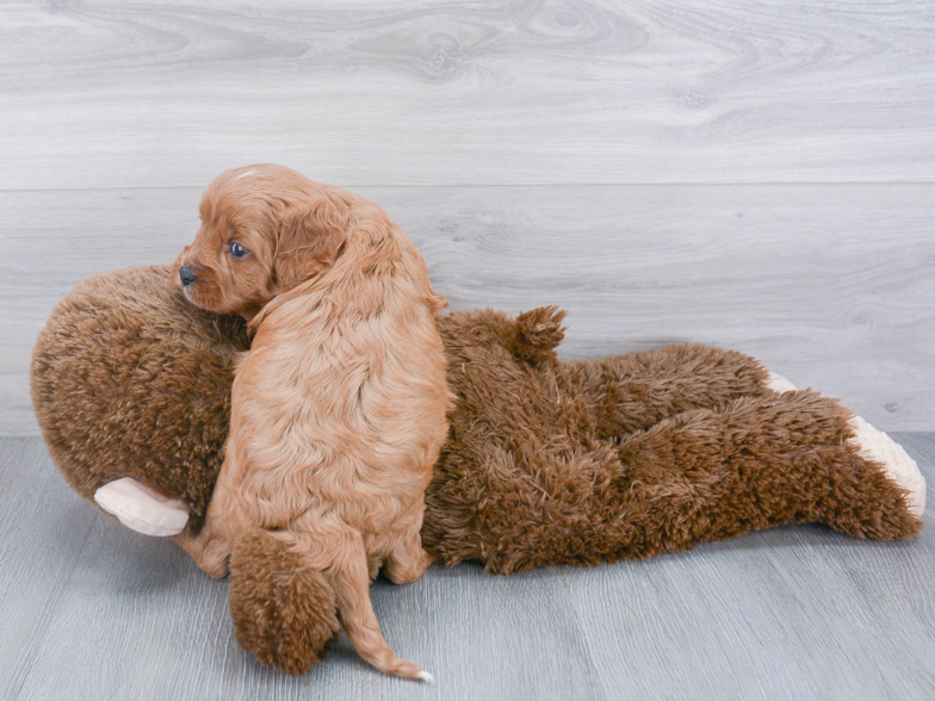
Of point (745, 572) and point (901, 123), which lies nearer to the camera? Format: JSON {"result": "point (745, 572)"}
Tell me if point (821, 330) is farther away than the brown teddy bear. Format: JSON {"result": true}
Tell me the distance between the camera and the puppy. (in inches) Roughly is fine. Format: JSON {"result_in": 21}
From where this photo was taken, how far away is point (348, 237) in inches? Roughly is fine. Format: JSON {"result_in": 22}
